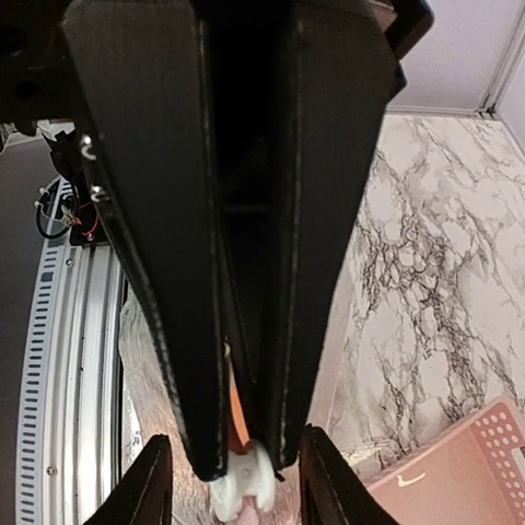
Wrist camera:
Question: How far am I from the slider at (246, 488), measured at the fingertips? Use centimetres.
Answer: 3.0

